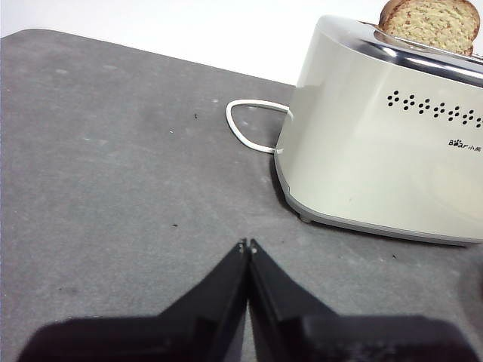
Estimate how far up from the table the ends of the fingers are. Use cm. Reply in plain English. The fingertips are 12.3 centimetres off the table.
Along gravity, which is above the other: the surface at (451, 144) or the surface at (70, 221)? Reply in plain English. The one that's higher is the surface at (451, 144).
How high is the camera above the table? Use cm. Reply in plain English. The camera is 21.6 centimetres above the table.
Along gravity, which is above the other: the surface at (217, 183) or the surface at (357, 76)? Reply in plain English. The one that's higher is the surface at (357, 76).
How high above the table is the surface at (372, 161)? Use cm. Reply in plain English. Relative to the table, the height of the surface at (372, 161) is 9.3 centimetres.
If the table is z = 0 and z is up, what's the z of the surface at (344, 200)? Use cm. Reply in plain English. The surface at (344, 200) is 4.5 centimetres above the table.
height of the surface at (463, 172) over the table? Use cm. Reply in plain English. Measured up from the table, the surface at (463, 172) is at 10.0 centimetres.
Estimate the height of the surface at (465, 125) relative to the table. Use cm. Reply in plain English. Relative to the table, the height of the surface at (465, 125) is 14.2 centimetres.
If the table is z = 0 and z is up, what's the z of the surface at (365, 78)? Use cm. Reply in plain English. Relative to the table, the height of the surface at (365, 78) is 15.8 centimetres.
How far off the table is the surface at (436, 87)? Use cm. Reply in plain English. The surface at (436, 87) is 16.6 centimetres above the table.
